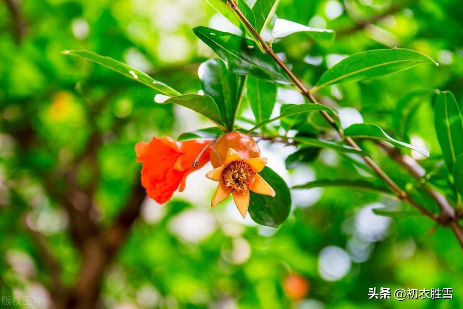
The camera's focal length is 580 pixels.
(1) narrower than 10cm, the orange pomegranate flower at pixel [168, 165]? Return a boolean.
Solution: True
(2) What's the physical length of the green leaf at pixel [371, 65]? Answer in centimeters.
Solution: 6.0
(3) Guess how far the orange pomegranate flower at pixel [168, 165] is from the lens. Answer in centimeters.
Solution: 29.3
